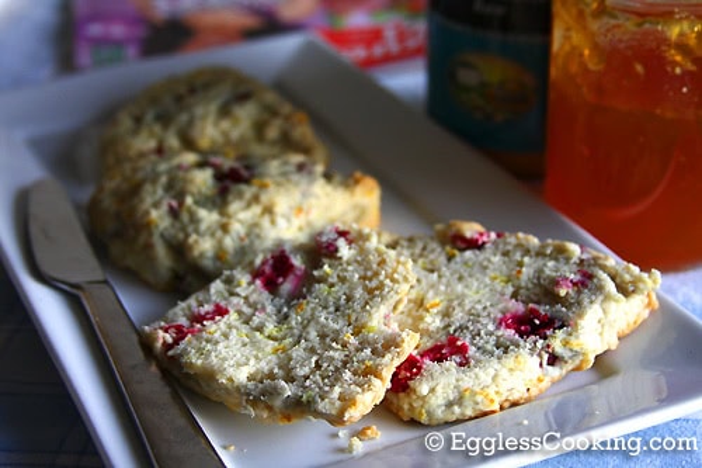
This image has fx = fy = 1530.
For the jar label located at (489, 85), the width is 54 millimetres.
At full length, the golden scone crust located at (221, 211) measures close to 77 millimetres.
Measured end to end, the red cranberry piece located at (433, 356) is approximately 19 millimetres.
